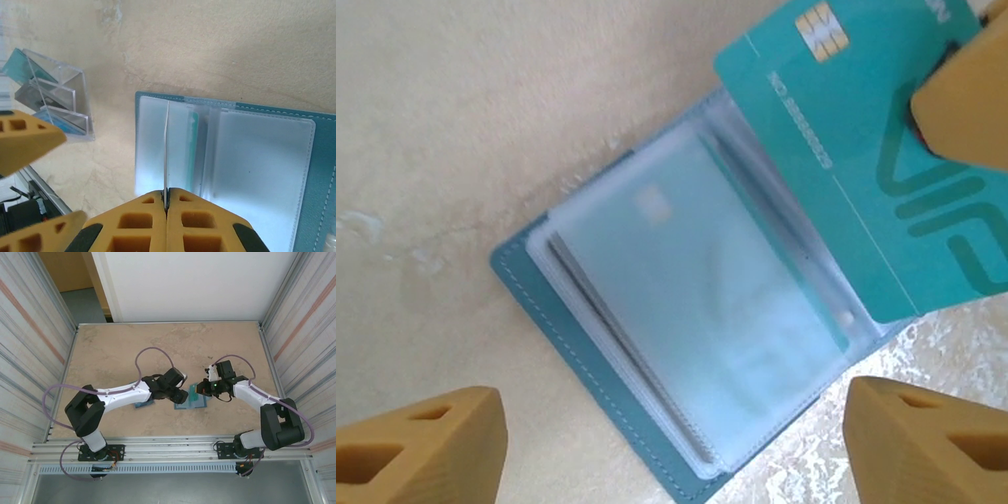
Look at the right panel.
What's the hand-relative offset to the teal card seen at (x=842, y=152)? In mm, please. The move is 42 millimeters to the right, 31 millimeters up and 50 millimeters forward.
